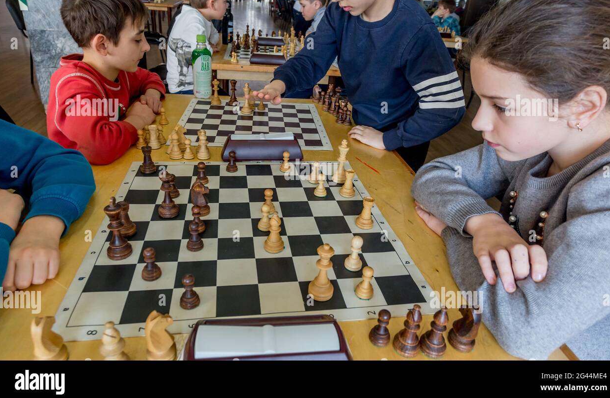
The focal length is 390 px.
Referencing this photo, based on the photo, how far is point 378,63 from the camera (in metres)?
1.55

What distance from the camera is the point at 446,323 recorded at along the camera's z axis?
0.64m

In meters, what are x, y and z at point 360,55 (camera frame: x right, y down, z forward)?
(0.23, -0.60, 1.62)

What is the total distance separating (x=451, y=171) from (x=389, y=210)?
203mm

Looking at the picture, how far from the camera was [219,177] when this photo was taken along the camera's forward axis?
117cm

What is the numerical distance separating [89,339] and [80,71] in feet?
3.36

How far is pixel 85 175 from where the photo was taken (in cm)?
99

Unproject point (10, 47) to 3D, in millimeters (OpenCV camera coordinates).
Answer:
(-4363, -2251, 5821)

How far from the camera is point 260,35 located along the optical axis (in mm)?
3604

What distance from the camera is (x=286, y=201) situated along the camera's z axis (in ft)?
3.52

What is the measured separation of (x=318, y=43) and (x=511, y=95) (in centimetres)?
115

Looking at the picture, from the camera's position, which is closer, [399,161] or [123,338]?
[123,338]

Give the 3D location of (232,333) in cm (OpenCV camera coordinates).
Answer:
(-11, 20, 59)

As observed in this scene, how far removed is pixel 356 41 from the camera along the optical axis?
1.61m

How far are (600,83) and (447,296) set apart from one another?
1.63 ft

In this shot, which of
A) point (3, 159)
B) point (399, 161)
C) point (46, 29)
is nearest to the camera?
point (3, 159)

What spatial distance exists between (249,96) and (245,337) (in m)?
1.32

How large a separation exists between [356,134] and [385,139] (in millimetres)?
117

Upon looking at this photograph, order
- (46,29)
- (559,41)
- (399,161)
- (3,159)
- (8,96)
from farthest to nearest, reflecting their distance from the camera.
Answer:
1. (8,96)
2. (46,29)
3. (399,161)
4. (3,159)
5. (559,41)

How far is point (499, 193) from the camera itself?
1.15 meters

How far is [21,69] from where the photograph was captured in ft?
15.9

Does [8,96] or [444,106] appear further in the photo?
[8,96]

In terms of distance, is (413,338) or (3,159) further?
(3,159)
